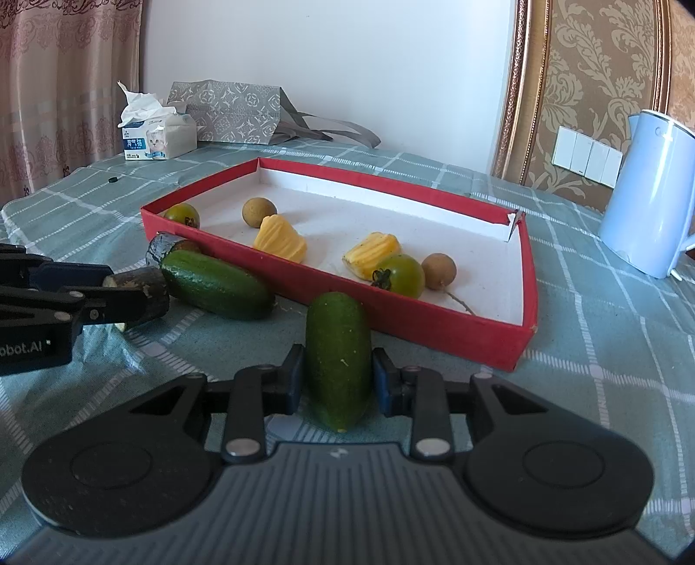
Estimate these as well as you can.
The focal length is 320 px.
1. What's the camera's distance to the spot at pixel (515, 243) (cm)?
27.7 cm
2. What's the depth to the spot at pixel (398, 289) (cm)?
19.5 cm
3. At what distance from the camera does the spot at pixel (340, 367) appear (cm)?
12.3 cm
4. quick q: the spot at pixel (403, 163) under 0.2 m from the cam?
no
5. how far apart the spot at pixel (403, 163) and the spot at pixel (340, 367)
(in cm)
49.6 cm
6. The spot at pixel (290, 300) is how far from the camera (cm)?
21.2 cm
